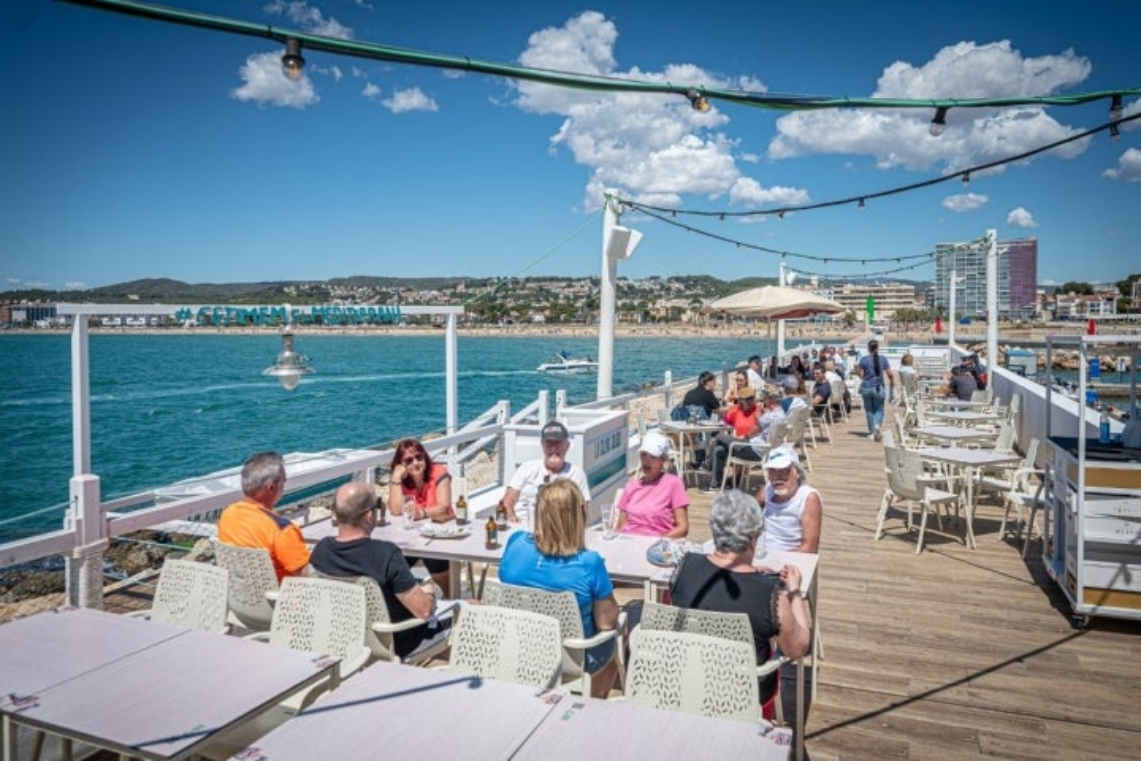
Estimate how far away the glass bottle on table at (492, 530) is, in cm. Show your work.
Edge pixels: (491, 516), (492, 550)
Actual span ~ 16.4 cm
Apparent span = sqrt((492 - 491)**2 + (550 - 516)**2) = 34 px
Focal length ~ 760 px
Distance from the camera = focal length * actual span / apparent span = 760 * 16.4 / 34 = 366.6 cm
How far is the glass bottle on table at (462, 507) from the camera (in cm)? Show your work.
Edge pixels: (461, 494), (462, 525)
Actual span ~ 16.8 cm
Apparent span = sqrt((462 - 461)**2 + (525 - 494)**2) = 31 px
Distance from the camera = focal length * actual span / apparent span = 760 * 16.8 / 31 = 411.9 cm
